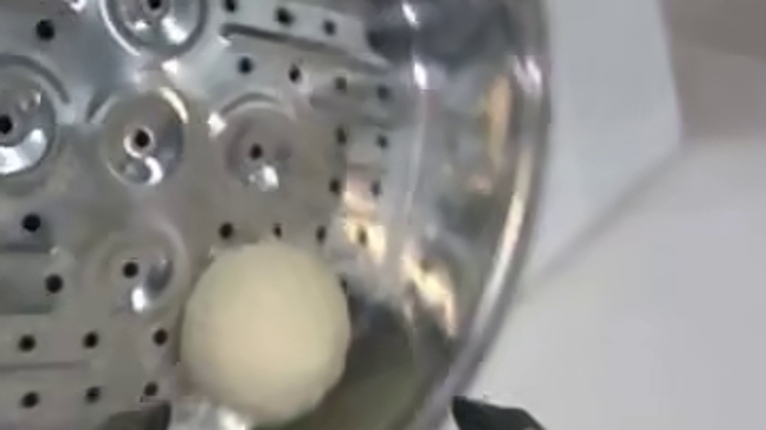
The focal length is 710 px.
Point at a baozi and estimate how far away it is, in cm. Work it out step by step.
Pixel: (267, 339)
Edge pixels: (226, 405), (313, 249)
Size in pixels = sqrt((313 - 226)^2 + (405 - 249)^2) = 179 px
Physical size: about 7.6 cm
Distance = focal length * physical size / size in pixels = 710 * 7.6 / 179 = 30.1 cm
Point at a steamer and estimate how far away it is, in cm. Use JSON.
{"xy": [5, 128], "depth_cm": 24.7}
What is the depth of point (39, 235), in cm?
26.1
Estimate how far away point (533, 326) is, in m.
0.611
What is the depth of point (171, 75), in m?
0.276
